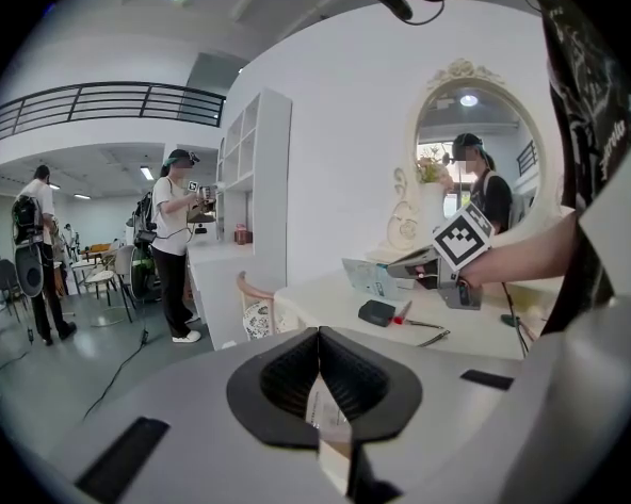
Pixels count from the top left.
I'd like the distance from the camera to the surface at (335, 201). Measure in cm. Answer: The surface at (335, 201) lies at roughly 79.6 centimeters from the camera.
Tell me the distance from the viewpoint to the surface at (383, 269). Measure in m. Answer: Along the camera's viewing axis, the surface at (383, 269) is 0.328 meters out.
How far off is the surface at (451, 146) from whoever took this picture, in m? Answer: The surface at (451, 146) sits 0.403 meters from the camera.
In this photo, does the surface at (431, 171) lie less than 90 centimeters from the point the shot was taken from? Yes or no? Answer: Yes
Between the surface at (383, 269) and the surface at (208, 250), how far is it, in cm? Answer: Measured in 3D, the distance from the surface at (208, 250) to the surface at (383, 269) is 115.3 centimeters.
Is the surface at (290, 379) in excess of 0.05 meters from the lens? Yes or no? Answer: Yes
